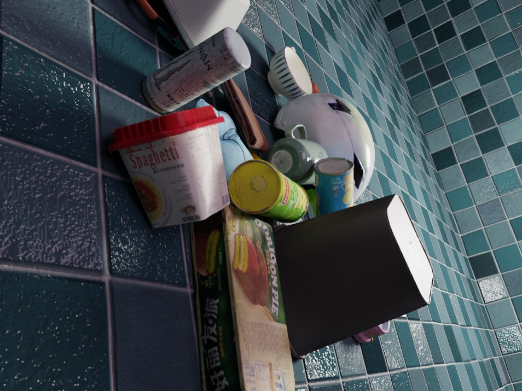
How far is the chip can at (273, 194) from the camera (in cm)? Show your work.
Edges: (233, 170), (299, 219)
Actual span across the view ~ 12.2 cm
Apparent span = sqrt((299 - 233)**2 + (219 - 170)**2) = 82 px
Focal length ~ 500 px
Distance = focal length * actual span / apparent span = 500 * 12.2 / 82 = 74.4 cm
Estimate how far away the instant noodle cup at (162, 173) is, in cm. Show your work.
Edges: (110, 145), (224, 121)
Actual span across the view ~ 13.9 cm
Apparent span = sqrt((224 - 110)**2 + (145 - 121)**2) = 116 px
Distance = focal length * actual span / apparent span = 500 * 13.9 / 116 = 59.9 cm
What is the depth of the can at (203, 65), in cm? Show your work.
Edges: (147, 101), (245, 43)
Actual span across the view ~ 15.3 cm
Apparent span = sqrt((245 - 147)**2 + (101 - 43)**2) = 114 px
Distance = focal length * actual span / apparent span = 500 * 15.3 / 114 = 67.1 cm
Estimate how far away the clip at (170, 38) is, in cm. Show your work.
Edges: (157, 26), (184, 50)
Actual span across the view ~ 5.7 cm
Apparent span = sqrt((184 - 157)**2 + (50 - 26)**2) = 36 px
Distance = focal length * actual span / apparent span = 500 * 5.7 / 36 = 79.2 cm
